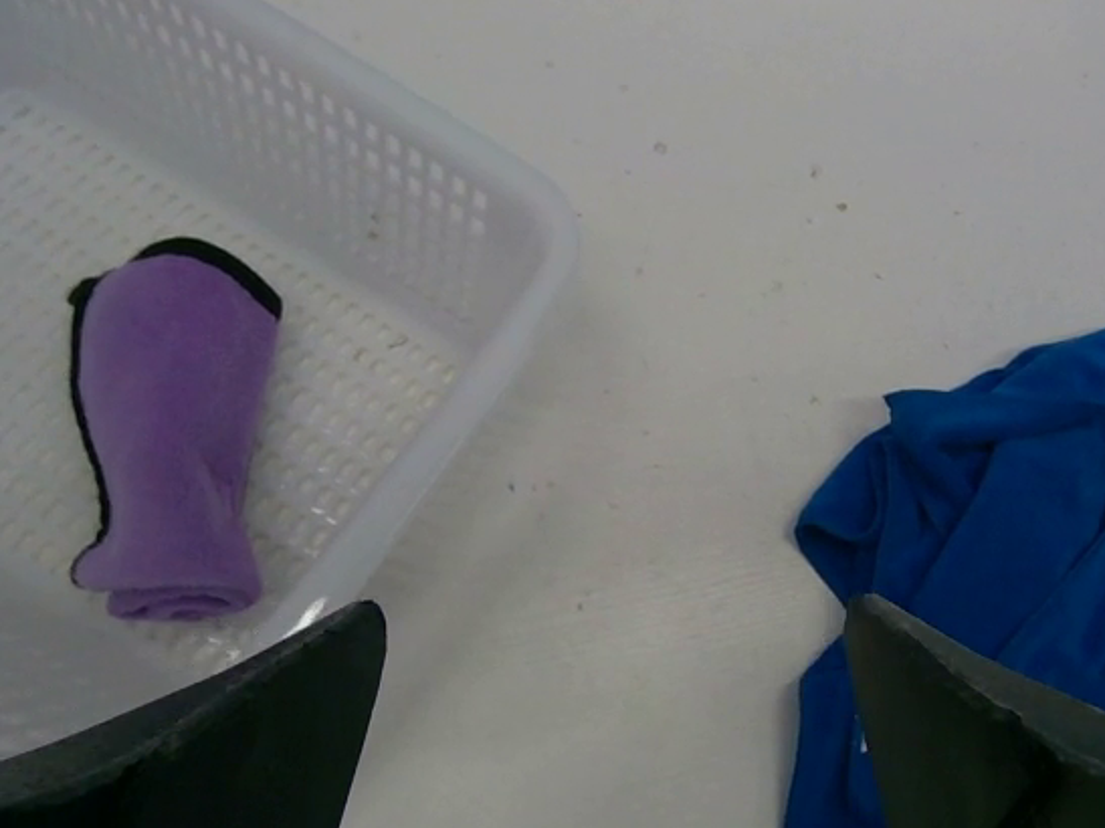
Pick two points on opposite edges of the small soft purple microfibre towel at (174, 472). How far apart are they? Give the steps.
Actual size ~ 15.0 cm
Edge pixels: (174, 239), (174, 618)
Size in pixels = 618 - 239 = 379 px
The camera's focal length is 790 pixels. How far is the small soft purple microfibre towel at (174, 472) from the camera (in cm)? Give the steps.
Distance = focal length * actual size / size in pixels = 790 * 15.0 / 379 = 31.3 cm
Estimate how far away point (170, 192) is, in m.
0.378
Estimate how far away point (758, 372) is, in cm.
40.2
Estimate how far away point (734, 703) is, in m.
0.346
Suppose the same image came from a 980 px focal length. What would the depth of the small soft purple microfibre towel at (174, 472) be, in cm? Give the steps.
Distance = focal length * actual size / size in pixels = 980 * 15.0 / 379 = 38.8 cm
